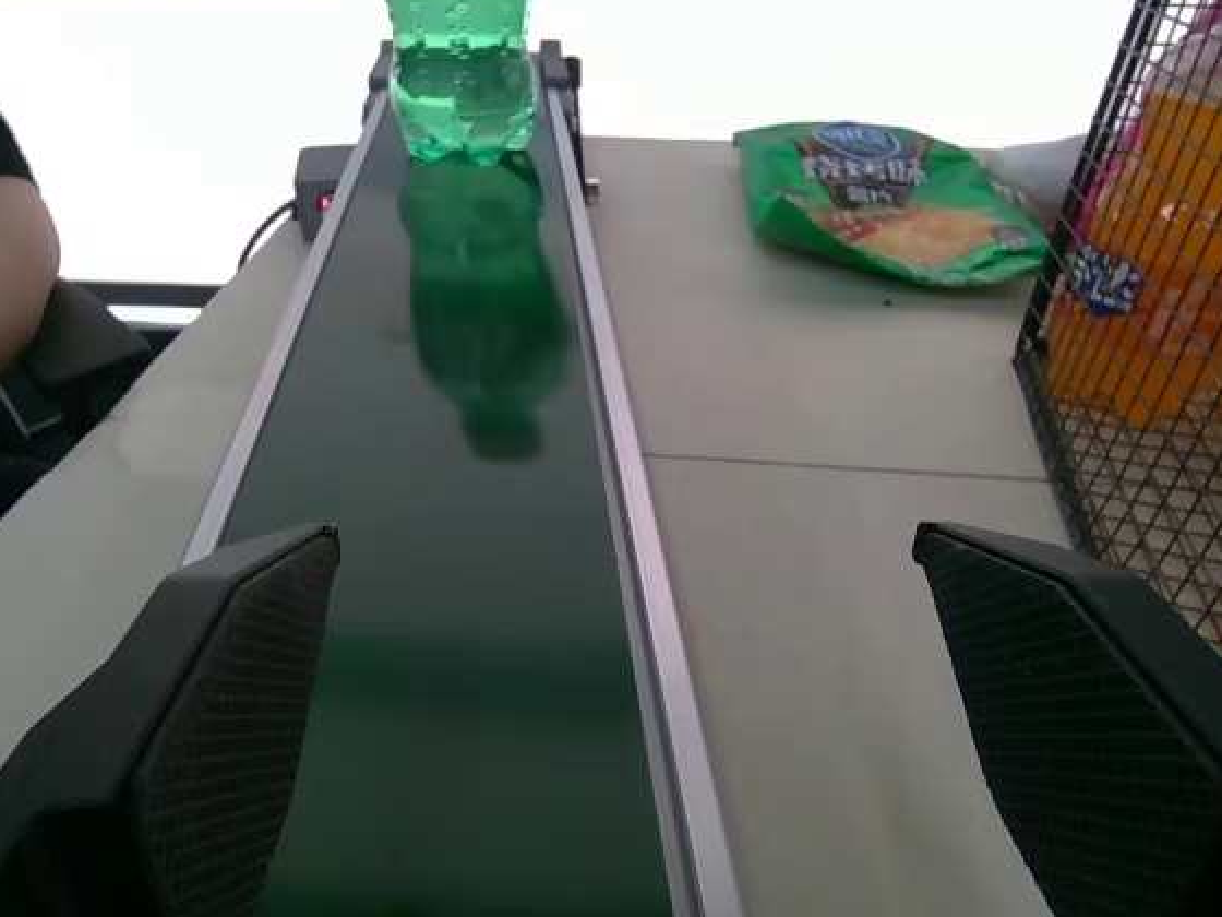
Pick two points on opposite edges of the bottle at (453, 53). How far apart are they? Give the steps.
Real span ≈ 5.4 cm
Endpoints: (396, 53), (524, 53)
Apparent span = 524 - 396 = 128 px
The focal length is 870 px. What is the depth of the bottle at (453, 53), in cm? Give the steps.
Distance from the camera = focal length · real span / apparent span = 870 · 5.4 / 128 = 36.7 cm
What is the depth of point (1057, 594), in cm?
7.4
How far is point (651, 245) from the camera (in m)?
0.458
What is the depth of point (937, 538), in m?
0.098
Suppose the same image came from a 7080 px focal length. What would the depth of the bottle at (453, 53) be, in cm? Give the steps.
Distance from the camera = focal length · real span / apparent span = 7080 · 5.4 / 128 = 298.7 cm
